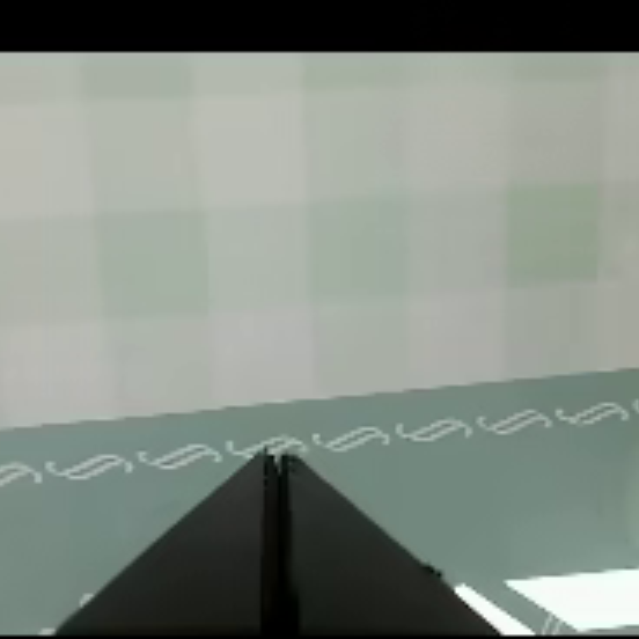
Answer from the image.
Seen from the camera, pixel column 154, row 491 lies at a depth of 32.3 cm.
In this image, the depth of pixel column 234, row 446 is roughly 32.5 cm.
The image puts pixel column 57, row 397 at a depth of 30.8 cm.
